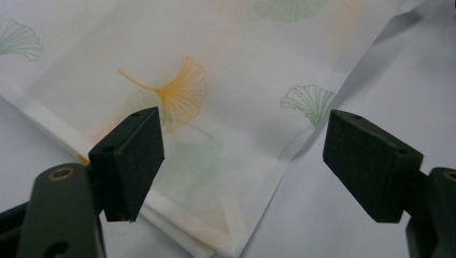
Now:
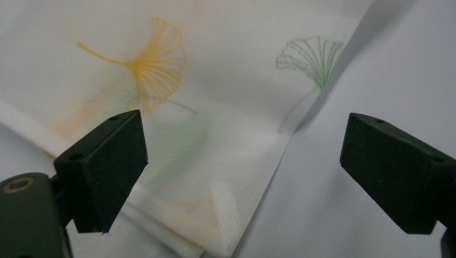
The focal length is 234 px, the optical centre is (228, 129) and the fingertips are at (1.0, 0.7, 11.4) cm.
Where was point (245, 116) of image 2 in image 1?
[251, 143]
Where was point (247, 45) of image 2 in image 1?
[256, 85]
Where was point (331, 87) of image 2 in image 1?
[324, 127]
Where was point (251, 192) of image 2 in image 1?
[254, 207]
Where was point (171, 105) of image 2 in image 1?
[190, 129]
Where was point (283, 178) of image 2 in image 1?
[281, 198]
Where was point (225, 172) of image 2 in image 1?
[233, 188]
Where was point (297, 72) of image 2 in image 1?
[297, 112]
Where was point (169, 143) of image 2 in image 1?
[187, 160]
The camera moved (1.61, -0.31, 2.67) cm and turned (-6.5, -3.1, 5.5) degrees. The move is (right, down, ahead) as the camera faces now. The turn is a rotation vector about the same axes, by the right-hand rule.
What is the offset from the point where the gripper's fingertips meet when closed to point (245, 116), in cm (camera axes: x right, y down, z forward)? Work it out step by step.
Same point in image 1: (251, 143)
Lens distortion: small
With the camera's turn undone = (251, 143) rotated by (6.5, 3.1, -5.5) degrees = (264, 114)
Disparity in x = 264 - 245 = 19 px
Pixels from centre = 264 - 228 = 36 px
Depth = (focal length * move right - pixels from centre * move ahead) / disparity = (234 * 1.61 - 36 * 2.67) / 19 = (376.74 - 96.12) / 19 = 280.62 / 19 = 14.8 cm
Right of the camera = (x - centre x) * depth / focal length = (245 - 228) * 14.8 / 234 = 1.1 cm
Down from the camera = (y - centre y) * depth / focal length = (116 - 129) * 14.8 / 234 = -0.8 cm
Offset = (right, down, depth) - fingertips = (1.1, -0.8, 14.8) - (1.0, 0.7, 11.4) = (0.1, -1.5, 3.4) cm
Would the fingertips close on that exact spot? no
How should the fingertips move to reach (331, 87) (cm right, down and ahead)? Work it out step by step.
Same point in image 1: (324, 127)
Lens distortion: small
With the camera's turn undone = (324, 127) rotated by (6.5, 3.1, -5.5) degrees = (338, 90)
Disparity in x = 338 - 331 = 7 px, too small to triangulate
Depth ≈ 14.5 cm
Right of the camera = (x - centre x) * depth / focal length = (331 - 228) * 14.5 / 234 = 6.4 cm
Down from the camera = (y - centre y) * depth / focal length = (87 - 129) * 14.5 / 234 = -2.6 cm
Offset = (right, down, depth) - fingertips = (6.4, -2.6, 14.5) - (1.0, 0.7, 11.4) = (5.4, -3.3, 3.1) cm
Would the fingertips close on that exact spot? no
